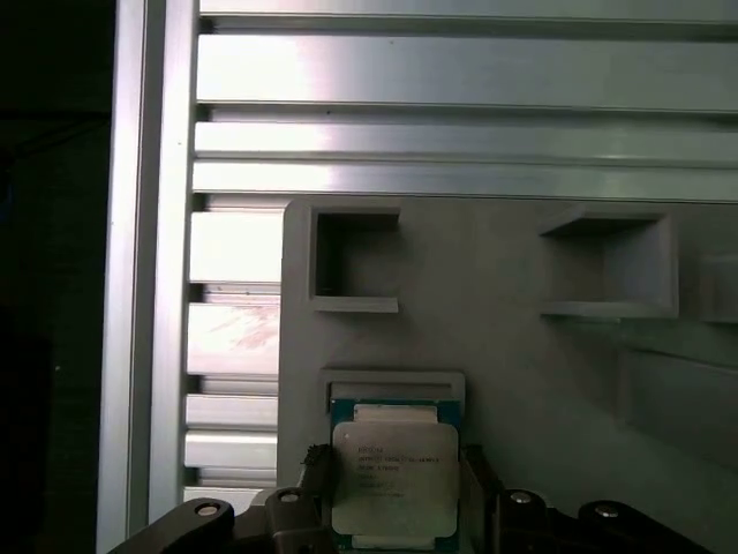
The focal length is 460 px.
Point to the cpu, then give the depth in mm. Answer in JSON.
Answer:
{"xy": [396, 479], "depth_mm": 154}

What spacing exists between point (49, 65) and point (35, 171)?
0.824 ft

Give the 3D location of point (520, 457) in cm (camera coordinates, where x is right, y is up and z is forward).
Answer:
(6.3, -7.2, 18.8)

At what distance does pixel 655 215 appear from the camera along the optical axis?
0.152 metres

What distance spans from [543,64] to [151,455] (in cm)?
24.2

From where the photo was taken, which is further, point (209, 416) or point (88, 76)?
point (88, 76)

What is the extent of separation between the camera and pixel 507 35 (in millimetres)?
201

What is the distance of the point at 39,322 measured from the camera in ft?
3.395

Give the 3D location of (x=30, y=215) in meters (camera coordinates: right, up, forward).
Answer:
(-0.778, 0.157, 1.043)

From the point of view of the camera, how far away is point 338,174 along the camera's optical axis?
20.0 cm

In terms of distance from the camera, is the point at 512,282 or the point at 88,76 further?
the point at 88,76

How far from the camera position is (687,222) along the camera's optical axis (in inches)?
7.50

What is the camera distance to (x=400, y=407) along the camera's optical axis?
0.162 metres

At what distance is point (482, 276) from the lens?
19.1 cm

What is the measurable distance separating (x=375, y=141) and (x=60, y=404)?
44.62 inches

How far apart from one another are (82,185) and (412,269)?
1106mm

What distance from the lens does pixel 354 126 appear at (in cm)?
20.1
